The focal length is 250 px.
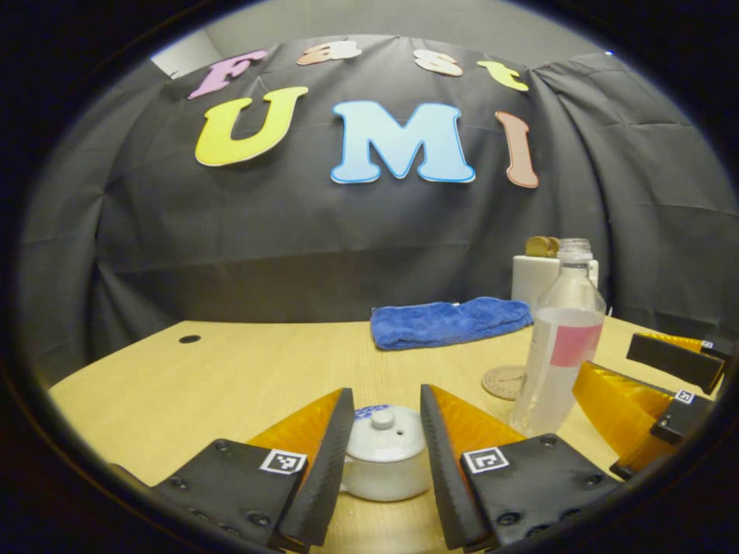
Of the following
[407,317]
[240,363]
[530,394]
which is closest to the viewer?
[530,394]

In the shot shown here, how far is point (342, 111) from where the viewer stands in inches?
22.87

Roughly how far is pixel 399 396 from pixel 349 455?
185 millimetres

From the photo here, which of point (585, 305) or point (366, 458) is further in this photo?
point (585, 305)

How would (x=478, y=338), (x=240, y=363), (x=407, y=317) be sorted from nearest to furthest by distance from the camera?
(x=240, y=363) → (x=478, y=338) → (x=407, y=317)

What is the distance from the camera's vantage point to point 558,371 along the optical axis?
131mm

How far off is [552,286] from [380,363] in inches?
11.54

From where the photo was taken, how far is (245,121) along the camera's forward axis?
55.7 centimetres

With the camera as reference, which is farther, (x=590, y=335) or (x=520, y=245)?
(x=520, y=245)

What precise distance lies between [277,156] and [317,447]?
718 mm

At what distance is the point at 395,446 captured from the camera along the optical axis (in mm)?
102

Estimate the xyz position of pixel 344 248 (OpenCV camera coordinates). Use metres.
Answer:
(-0.063, -0.082, 0.606)

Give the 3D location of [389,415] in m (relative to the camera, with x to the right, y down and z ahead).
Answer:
(0.011, 0.089, 0.119)

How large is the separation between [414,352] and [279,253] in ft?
1.39

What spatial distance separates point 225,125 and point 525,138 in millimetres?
1004

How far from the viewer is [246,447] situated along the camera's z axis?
6.2 centimetres

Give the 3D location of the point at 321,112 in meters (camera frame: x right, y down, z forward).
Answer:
(-0.153, -0.566, 0.579)

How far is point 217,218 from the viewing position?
569 millimetres

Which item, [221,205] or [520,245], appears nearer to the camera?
[221,205]

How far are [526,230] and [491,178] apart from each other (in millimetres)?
211

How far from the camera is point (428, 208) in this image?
60.9cm

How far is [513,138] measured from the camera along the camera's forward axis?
603 millimetres

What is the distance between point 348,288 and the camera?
616 millimetres
